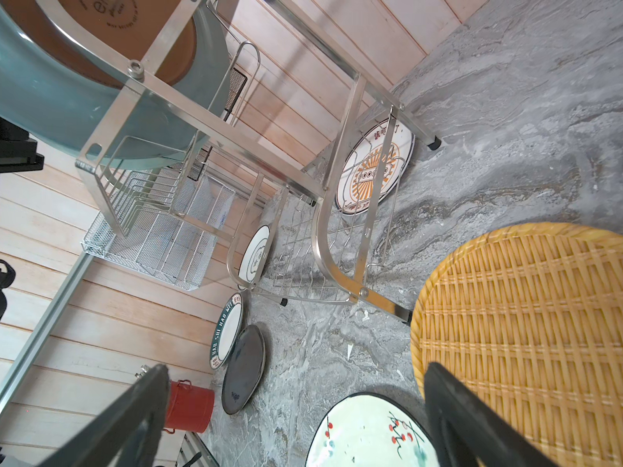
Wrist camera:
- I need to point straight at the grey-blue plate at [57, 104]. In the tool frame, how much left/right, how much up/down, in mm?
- The sideways and vertical offset from the gripper's axis to the grey-blue plate at [57, 104] is 166 millimeters to the left and 78 millimeters up.
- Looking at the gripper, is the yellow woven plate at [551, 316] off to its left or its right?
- It's right for the yellow woven plate at [551, 316].
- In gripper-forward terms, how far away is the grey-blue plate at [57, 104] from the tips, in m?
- Approximately 0.144 meters.
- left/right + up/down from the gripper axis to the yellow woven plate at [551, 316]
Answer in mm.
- You'd move 189 millimeters to the right and 52 millimeters down.
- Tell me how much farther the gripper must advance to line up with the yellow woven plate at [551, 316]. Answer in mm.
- About 80 millimeters, forward only.
